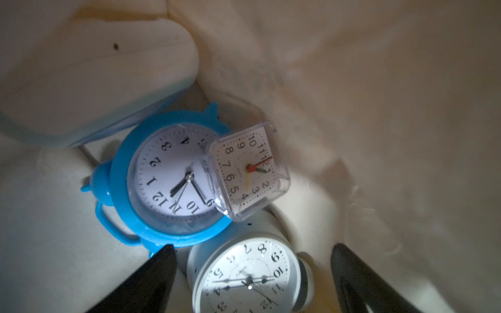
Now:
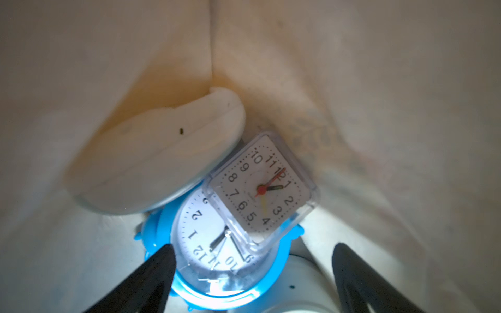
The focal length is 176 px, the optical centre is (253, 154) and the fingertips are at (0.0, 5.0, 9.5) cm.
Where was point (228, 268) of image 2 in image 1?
[190, 212]
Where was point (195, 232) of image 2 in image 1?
[153, 178]
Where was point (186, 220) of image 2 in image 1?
[143, 167]
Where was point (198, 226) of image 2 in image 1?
[157, 172]
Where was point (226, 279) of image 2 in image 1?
[188, 223]
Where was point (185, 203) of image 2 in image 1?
[141, 150]
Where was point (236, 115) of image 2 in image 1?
[187, 51]
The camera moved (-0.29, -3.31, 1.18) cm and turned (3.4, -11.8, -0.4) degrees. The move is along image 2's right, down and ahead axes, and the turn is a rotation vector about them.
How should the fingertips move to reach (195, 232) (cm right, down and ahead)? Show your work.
Same point in image 1: (153, 178)
Lens distortion: small, but non-square pixels can throw off triangulation
Depth by eye ≈ 14.7 cm
Right of the camera ≈ -4.9 cm
Down from the camera ≈ 6.1 cm
Offset = (right, down, depth) − fingertips = (-4.9, 6.1, 14.7) − (0.0, 5.0, 9.5) = (-4.9, 1.1, 5.2) cm
Between the fingers? no
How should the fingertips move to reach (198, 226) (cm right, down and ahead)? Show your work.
Same point in image 1: (157, 172)
Lens distortion: small, but non-square pixels can throw off triangulation
Depth by eye ≈ 14.8 cm
Right of the camera ≈ -4.6 cm
Down from the camera ≈ 5.6 cm
Offset = (right, down, depth) − fingertips = (-4.6, 5.6, 14.8) − (0.0, 5.0, 9.5) = (-4.6, 0.6, 5.3) cm
Between the fingers? no
